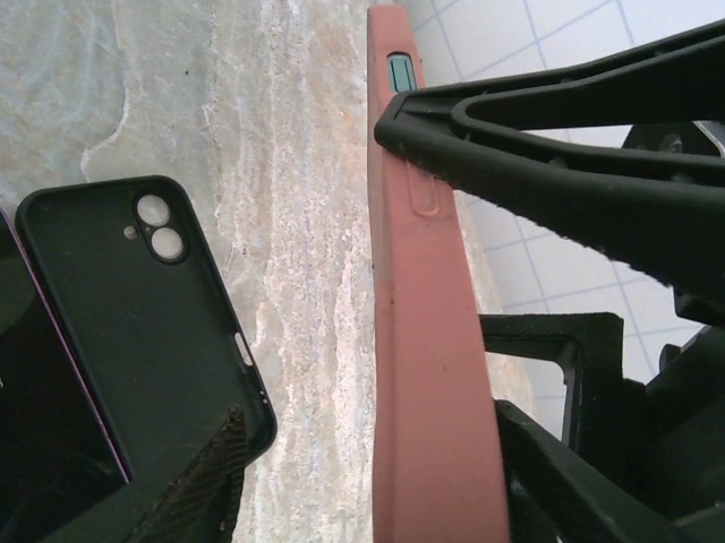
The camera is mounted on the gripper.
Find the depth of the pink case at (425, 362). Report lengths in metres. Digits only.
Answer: 0.079
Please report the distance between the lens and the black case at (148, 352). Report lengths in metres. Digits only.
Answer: 0.199
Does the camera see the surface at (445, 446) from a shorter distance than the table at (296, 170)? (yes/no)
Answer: Yes
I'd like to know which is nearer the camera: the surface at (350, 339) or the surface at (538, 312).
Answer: surface at (350, 339)
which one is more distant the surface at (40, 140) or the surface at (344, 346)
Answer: surface at (344, 346)
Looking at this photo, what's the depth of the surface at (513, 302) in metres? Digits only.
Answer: 0.579
